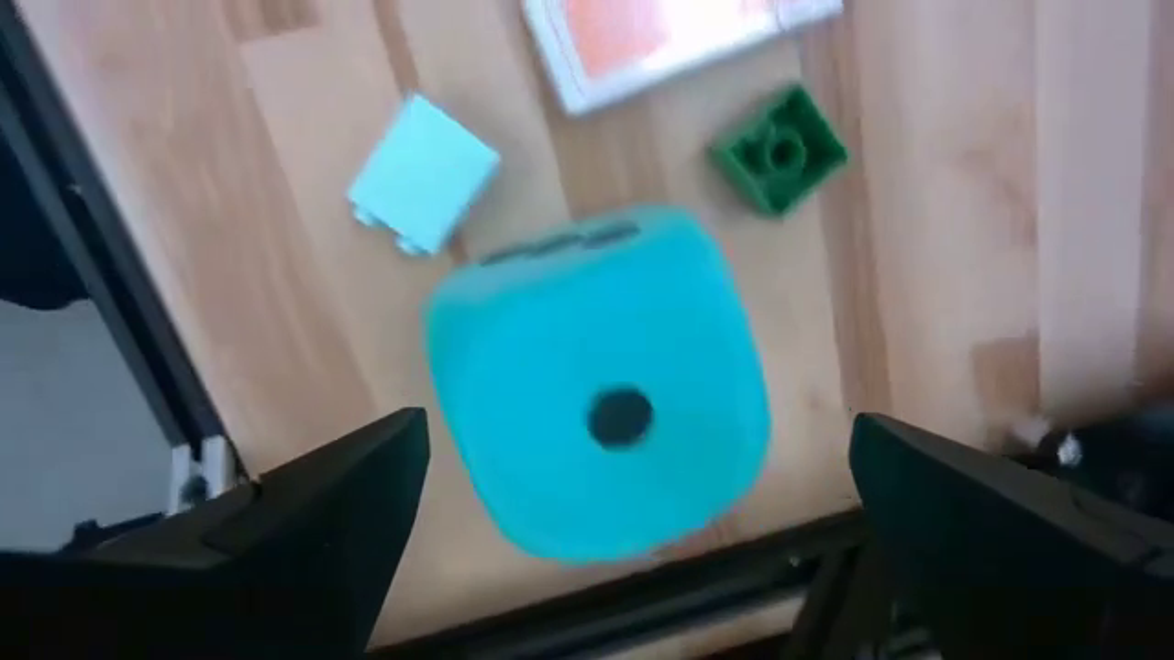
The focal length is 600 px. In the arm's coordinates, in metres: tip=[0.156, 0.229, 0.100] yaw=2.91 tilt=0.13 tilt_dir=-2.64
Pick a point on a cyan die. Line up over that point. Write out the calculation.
Cyan die: at (597, 374)
Going straight down, the gripper lands at: (618, 372)
Gap right in the image ≈ -0.005 m
Gap up in the image ≈ -0.001 m
Image right, in the arm's axes = (cos(yaw), sin(yaw)) = (cos(2.91), sin(2.91)) = (-0.973, 0.230)
Image up, in the arm's axes = (-sin(yaw), cos(yaw)) = (-0.230, -0.973)
Move = gap right × image right + gap up × image up = -0.005 × (-0.973, 0.230) + (-0.001) × (-0.230, -0.973) = (0.005, 0.000) m
Goal = tip + move = (0.156, 0.229) + (0.005, 0.000) = (0.161, 0.229) m
Distance to move = √(0.005² + 0.000²) = 0.005 m
Already lined up (within 0.02 m)? 0.005 < 0.02, so yes
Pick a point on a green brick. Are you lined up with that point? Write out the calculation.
Green brick: at (780, 151)
Going straight down, the gripper lands at: (618, 372)
Gap right in the image ≈ 0.064 m
Gap up in the image ≈ 0.052 m
Image right, in the arm's axes = (cos(yaw), sin(yaw)) = (cos(2.91), sin(2.91)) = (-0.973, 0.230)
Image up, in the arm's axes = (-sin(yaw), cos(yaw)) = (-0.230, -0.973)
Move = gap right × image right + gap up × image up = 0.064 × (-0.973, 0.230) + 0.052 × (-0.230, -0.973) = (-0.074, -0.036) m
Goal = tip + move = (0.156, 0.229) + (-0.074, -0.036) = (0.082, 0.193) m
Distance to move = √((-0.074)² + (-0.036)²) = 0.082 m
Lined up (within 0.02 m)? 0.082 ≥ 0.02, so no
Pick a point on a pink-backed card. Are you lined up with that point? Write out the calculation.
Pink-backed card: at (679, 37)
Going straight down, the gripper lands at: (618, 372)
Gap right in the image ≈ 0.027 m
Gap up in the image ≈ 0.085 m
Image right, in the arm's axes = (cos(yaw), sin(yaw)) = (cos(2.91), sin(2.91)) = (-0.973, 0.230)
Image up, in the arm's axes = (-sin(yaw), cos(yaw)) = (-0.230, -0.973)
Move = gap right × image right + gap up × image up = 0.027 × (-0.973, 0.230) + 0.085 × (-0.230, -0.973) = (-0.046, -0.076) m
Goal = tip + move = (0.156, 0.229) + (-0.046, -0.076) = (0.110, 0.153) m
Distance to move = √((-0.046)² + (-0.076)²) = 0.089 m
Lined up (within 0.02 m)? 0.089 ≥ 0.02, so no
